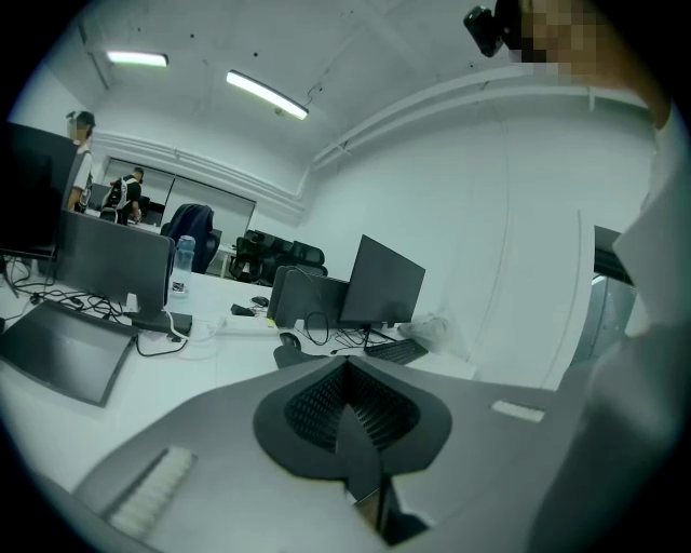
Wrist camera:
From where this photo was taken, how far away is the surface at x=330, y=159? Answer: 2.46 metres.
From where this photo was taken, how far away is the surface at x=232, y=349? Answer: 0.40 metres.
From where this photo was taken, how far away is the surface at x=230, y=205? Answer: 2.73 metres.
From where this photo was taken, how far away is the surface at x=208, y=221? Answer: 0.98 metres.
